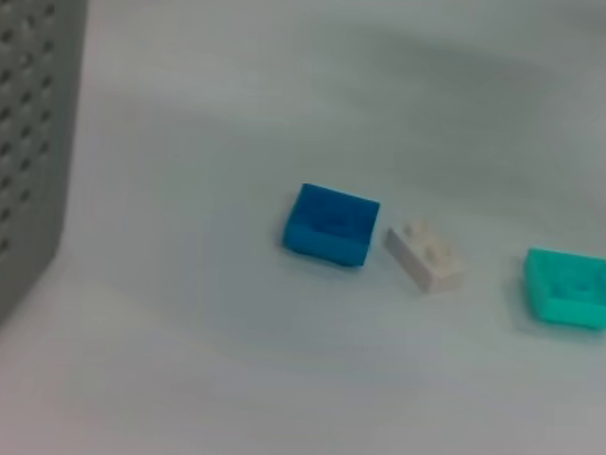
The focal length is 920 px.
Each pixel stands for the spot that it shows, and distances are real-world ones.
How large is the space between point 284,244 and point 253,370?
0.07 meters

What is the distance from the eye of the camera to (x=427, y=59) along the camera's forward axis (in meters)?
0.51

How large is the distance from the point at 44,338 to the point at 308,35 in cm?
27.2

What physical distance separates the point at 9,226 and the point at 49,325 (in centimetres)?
4.6

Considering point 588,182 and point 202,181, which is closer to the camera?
point 202,181

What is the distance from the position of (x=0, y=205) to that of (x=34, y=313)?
5.7 centimetres

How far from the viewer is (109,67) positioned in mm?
429

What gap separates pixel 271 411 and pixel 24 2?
13.3 centimetres

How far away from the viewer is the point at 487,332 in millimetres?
324

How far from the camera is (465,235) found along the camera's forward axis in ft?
1.22

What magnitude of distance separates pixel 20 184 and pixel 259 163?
5.85 inches

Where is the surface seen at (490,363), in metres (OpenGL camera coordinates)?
(0.063, -0.046, -0.311)

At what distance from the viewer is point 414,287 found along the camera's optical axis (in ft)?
1.10

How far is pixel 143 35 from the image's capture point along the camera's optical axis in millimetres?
462

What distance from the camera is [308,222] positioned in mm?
339

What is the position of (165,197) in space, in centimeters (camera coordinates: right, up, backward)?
(-5.2, 1.1, -35.4)

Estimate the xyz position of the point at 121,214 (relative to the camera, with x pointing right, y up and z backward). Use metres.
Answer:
(-0.066, 0.005, -0.340)

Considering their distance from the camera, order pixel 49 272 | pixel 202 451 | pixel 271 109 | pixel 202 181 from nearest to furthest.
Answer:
1. pixel 202 451
2. pixel 49 272
3. pixel 202 181
4. pixel 271 109

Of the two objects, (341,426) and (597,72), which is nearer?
(341,426)

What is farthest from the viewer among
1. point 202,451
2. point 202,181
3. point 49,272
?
point 202,181

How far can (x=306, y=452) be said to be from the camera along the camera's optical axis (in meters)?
0.27

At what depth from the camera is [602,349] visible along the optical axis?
1.078 feet

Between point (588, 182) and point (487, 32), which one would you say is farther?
point (487, 32)
